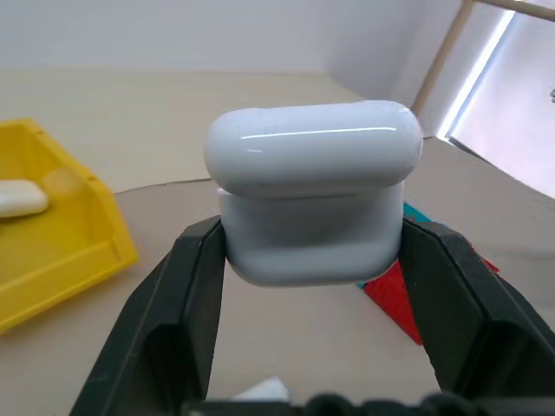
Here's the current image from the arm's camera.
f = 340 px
> Depth of the white case at (312, 195) from the viewer?
(a) 6 inches
(b) 2 inches
(c) 3 inches
c
> farther from camera: pixel (345, 169) or pixel (81, 279)?
(a) pixel (345, 169)
(b) pixel (81, 279)
b
> Find which of pixel (3, 347) and pixel (411, 284) lies farther from the camera.
(a) pixel (411, 284)
(b) pixel (3, 347)
b
> Which is closer to where the photo was taken from, pixel (508, 177) or pixel (466, 350)?
(a) pixel (466, 350)
(b) pixel (508, 177)
a
> So is pixel (487, 282) further from the camera than 4 inches, would you say?
(a) No
(b) Yes
a
